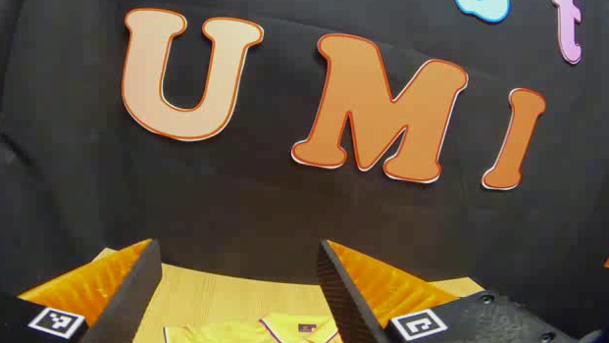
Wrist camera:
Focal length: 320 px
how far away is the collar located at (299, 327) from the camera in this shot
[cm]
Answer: It's 60.8 centimetres away.
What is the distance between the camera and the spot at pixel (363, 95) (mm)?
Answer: Looks like 628 millimetres.
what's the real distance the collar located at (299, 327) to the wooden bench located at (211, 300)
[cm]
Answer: Roughly 22.0 centimetres in a straight line.
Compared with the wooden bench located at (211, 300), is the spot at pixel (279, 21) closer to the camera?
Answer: yes
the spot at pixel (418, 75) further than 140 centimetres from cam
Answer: no
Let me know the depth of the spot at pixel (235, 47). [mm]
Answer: Looks like 597 millimetres.
